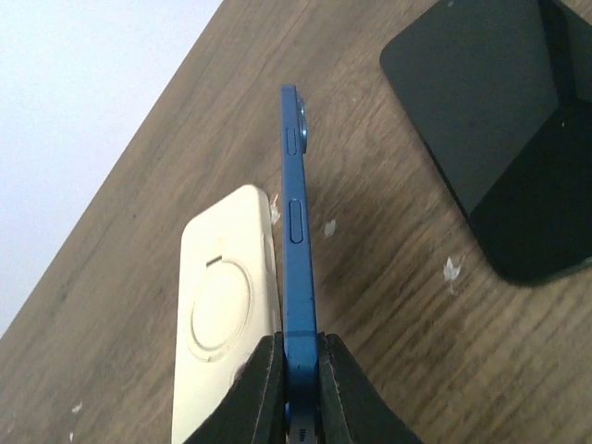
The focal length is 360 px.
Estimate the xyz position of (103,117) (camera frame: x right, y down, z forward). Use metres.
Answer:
(-0.221, -0.122, 0.404)

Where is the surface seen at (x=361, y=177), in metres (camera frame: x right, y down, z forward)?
(0.032, -0.025, 0.190)

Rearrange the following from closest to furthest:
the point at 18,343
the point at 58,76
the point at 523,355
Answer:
the point at 523,355, the point at 58,76, the point at 18,343

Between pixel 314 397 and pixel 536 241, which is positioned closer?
pixel 314 397

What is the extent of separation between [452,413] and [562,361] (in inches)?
1.56

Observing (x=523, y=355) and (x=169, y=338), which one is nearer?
(x=523, y=355)

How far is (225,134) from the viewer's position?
29.3cm

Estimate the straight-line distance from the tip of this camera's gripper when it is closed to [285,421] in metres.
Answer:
0.020

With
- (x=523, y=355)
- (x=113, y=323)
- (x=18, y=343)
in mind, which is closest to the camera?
(x=523, y=355)

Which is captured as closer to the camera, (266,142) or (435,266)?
(435,266)

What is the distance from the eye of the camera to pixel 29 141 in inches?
14.90

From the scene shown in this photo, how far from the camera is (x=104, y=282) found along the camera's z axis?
0.337 m

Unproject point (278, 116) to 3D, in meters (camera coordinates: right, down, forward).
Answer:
(-0.015, -0.077, 0.256)

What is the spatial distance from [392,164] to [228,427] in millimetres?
151

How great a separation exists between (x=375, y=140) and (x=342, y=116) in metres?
0.033

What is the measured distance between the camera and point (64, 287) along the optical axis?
0.398m

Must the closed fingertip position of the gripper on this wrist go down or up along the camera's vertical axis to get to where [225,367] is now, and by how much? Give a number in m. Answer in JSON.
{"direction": "down", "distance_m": 0.039}

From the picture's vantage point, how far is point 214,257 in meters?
0.224

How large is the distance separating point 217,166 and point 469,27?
190 mm

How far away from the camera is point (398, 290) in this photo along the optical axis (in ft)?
0.508

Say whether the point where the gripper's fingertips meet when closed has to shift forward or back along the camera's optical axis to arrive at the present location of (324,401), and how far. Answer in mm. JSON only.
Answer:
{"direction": "back", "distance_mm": 26}

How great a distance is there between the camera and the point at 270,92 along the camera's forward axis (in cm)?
27.5

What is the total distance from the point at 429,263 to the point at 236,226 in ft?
0.387

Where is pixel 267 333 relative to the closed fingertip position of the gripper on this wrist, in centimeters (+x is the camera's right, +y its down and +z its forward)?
(-1.6, 1.8, 8.2)

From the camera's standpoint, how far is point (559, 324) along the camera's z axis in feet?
0.382

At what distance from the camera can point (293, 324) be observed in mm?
82

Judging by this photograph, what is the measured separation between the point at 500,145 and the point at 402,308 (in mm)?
76
